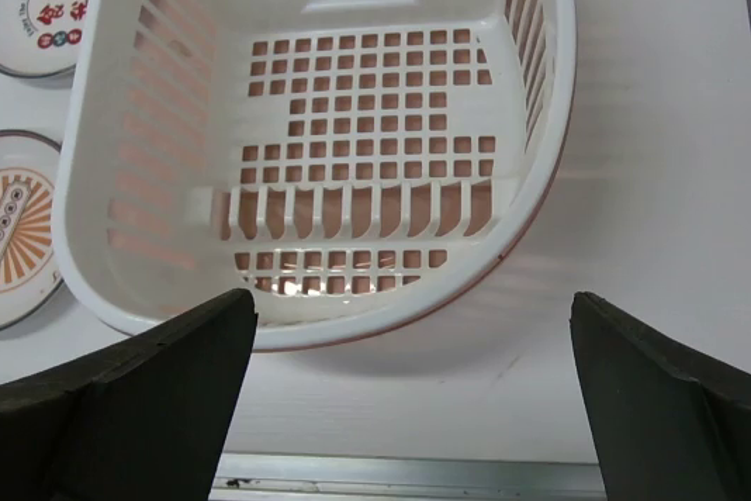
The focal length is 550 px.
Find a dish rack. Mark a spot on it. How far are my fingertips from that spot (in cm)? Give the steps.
Where the fingertips would meet: at (409, 303), depth ~ 14.9 cm
Dish rack: at (324, 92), depth ~ 51.2 cm
Ahead = object depth - fingertip depth = 51.2 - 14.9 = 36.3 cm
Right of the fingertips ~ -9.4 cm
Down from the fingertips ~ -14.9 cm
Straight-line distance = sqrt(ahead**2 + right**2 + down**2) = sqrt(36.3**2 + (-9.4)**2 + (-14.9)**2) = 40.3 cm
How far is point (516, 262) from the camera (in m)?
0.47
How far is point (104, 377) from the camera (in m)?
0.09
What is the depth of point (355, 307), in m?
0.47
